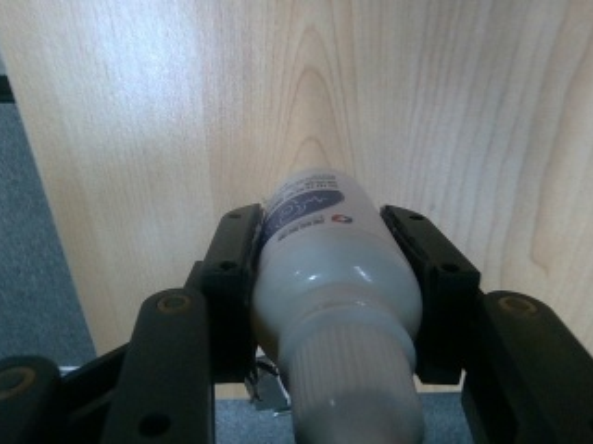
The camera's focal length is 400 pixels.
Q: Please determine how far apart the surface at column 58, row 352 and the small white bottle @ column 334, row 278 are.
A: 1165 mm
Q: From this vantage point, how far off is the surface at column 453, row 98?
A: 177 mm
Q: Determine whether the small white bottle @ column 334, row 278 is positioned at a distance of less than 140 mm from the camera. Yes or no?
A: yes
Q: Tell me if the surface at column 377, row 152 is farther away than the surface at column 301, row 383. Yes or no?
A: yes
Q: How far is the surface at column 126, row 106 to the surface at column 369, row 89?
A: 104 mm
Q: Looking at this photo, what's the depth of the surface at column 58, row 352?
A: 1005 mm
